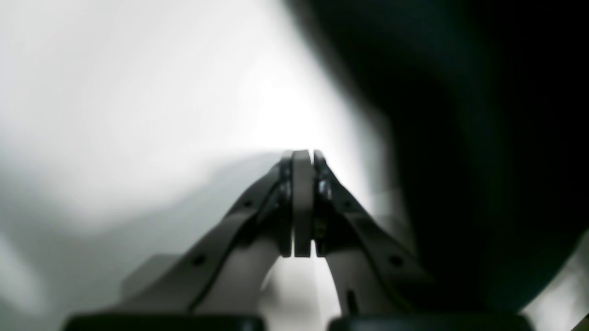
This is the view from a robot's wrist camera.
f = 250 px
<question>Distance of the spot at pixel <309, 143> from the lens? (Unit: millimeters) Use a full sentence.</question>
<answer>From the lens, the spot at pixel <309, 143> is about 130 mm away.</answer>
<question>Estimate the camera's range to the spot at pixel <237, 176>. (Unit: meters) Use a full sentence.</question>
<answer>The range from the camera to the spot at pixel <237, 176> is 0.124 m.</answer>
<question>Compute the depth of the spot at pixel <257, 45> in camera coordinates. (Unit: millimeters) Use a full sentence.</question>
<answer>Looking through the camera, the spot at pixel <257, 45> is about 130 mm away.</answer>
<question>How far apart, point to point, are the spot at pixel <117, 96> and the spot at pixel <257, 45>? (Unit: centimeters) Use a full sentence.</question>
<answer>From the spot at pixel <117, 96> to the spot at pixel <257, 45> it is 7.3 cm.</answer>
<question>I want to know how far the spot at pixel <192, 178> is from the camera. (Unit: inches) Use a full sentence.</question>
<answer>Looking through the camera, the spot at pixel <192, 178> is about 4.8 in away.</answer>
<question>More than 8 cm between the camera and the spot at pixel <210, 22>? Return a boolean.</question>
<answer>True</answer>
